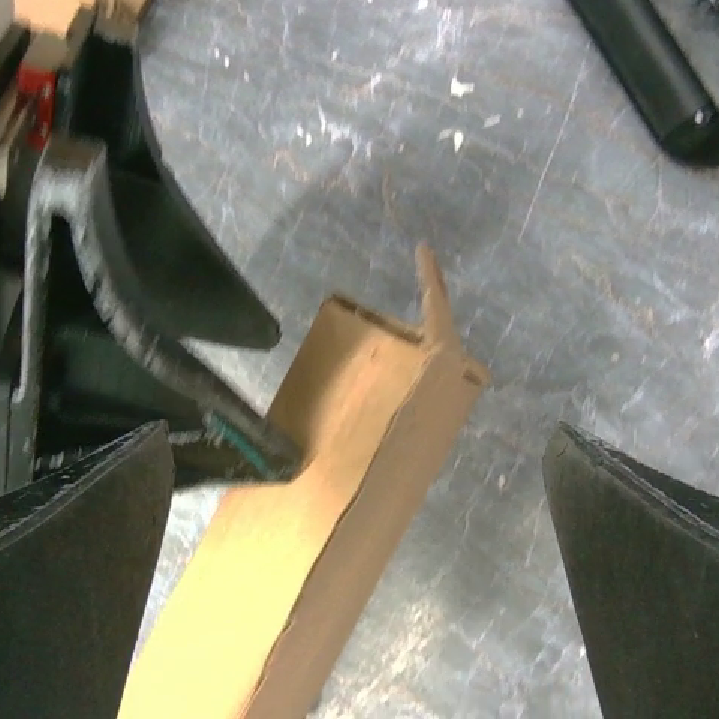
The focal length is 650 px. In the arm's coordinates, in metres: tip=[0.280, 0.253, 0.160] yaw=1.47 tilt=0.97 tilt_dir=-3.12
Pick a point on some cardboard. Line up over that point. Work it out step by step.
Cardboard: pixel (382, 388)
Where the gripper would land: (387, 428)
Offset right in the picture: about -0.002 m
Offset up in the picture: about 0.012 m
Picture right, in the arm's axes = (cos(yaw), sin(yaw)) = (cos(1.47), sin(1.47)) = (0.101, 0.995)
Picture up, in the arm's axes = (-sin(yaw), cos(yaw)) = (-0.995, 0.101)
Move = offset right * picture right + offset up * picture up = -0.002 * (0.101, 0.995) + 0.012 * (-0.995, 0.101) = (-0.012, -0.001) m
Target = tip + move = (0.280, 0.253) + (-0.012, -0.001) = (0.268, 0.252) m
Length of the move = sqrt((-0.012)^2 + (-0.001)^2) = 0.012 m
Lined up before moving (within 0.02 m)? 0.012 < 0.02, so yes
